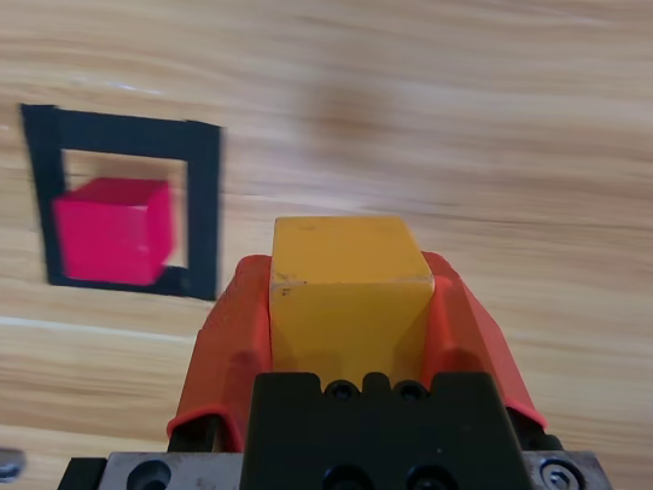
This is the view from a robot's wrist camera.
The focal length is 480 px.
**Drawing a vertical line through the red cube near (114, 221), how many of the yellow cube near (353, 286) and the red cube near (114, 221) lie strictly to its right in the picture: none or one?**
One.

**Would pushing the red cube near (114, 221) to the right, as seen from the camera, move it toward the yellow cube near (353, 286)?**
Yes.

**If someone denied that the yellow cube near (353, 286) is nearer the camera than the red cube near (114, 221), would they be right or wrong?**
Wrong.

